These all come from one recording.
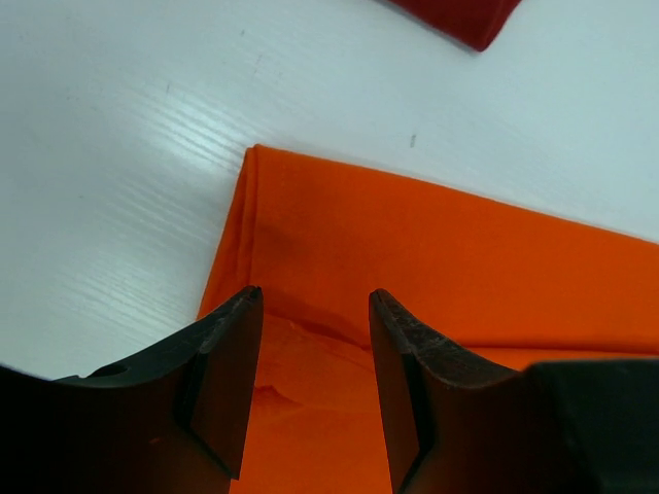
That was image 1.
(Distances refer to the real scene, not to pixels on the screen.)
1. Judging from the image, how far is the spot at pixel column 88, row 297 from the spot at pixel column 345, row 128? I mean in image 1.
0.144 meters
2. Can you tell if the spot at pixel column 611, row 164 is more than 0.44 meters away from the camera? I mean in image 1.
no
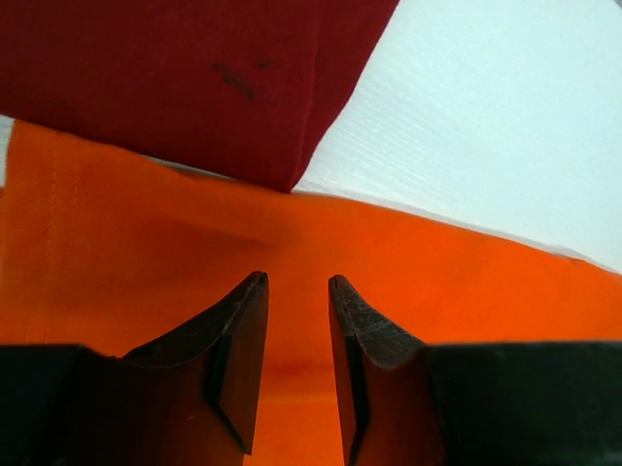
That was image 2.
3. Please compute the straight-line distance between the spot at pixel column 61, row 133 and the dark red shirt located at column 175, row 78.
0.043 meters
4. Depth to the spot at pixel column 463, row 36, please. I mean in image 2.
0.203 meters
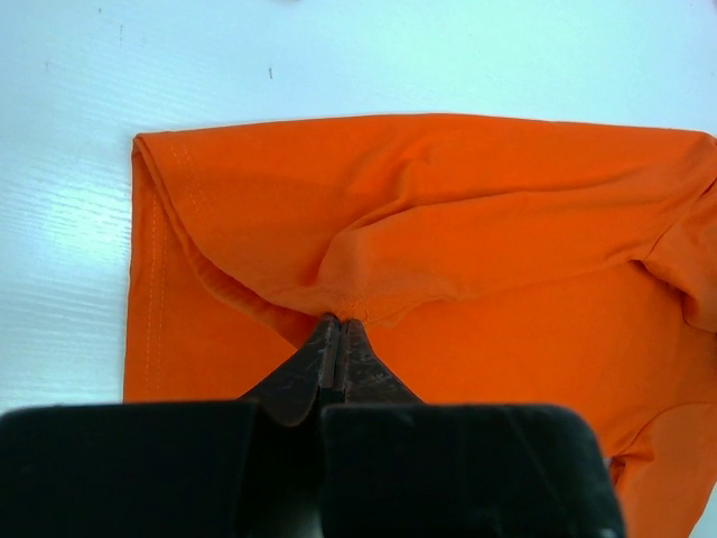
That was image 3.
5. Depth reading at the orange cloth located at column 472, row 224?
0.316 meters
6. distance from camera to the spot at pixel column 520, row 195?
0.329 meters
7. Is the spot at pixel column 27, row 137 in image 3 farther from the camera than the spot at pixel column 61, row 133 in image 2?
yes
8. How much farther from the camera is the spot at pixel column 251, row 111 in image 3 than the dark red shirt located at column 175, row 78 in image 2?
0.132 meters
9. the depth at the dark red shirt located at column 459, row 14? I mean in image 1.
0.182 meters
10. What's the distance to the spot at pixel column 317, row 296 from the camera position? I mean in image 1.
0.199 meters
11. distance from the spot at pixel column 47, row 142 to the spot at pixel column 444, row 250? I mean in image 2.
0.189 meters
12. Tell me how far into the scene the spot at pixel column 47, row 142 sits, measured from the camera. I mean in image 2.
0.127 meters
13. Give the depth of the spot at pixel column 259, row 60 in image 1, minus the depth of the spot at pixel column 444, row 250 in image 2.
-0.032 meters
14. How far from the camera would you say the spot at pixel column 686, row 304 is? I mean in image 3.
0.411 meters
